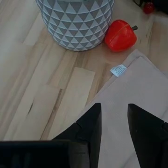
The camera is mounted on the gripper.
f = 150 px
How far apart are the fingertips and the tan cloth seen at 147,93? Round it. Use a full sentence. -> The gap from the gripper tips to the tan cloth seen at 147,93 is around 19 centimeters.
